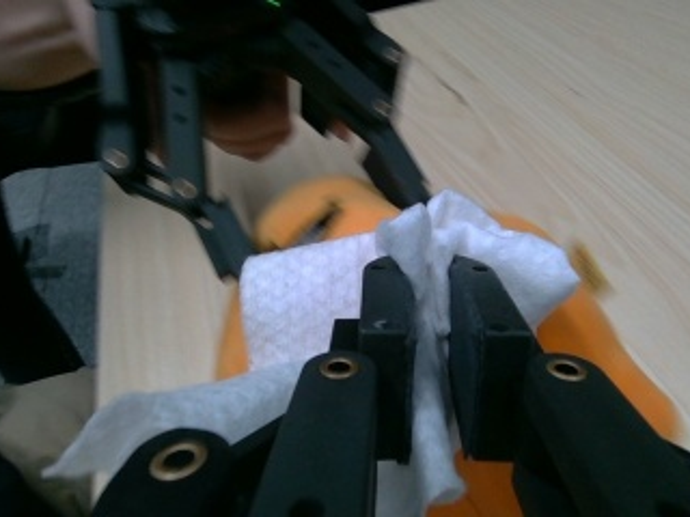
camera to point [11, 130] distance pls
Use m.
Estimated at 0.328 m.
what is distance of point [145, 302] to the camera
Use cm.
25.2 cm.
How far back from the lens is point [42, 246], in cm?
Point [42, 246] sits about 134.0 cm away.
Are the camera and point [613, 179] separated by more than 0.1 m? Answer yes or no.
Yes
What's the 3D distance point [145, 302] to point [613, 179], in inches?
I'd say 10.8 in.
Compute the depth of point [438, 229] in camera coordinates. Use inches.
About 4.6 in from the camera.
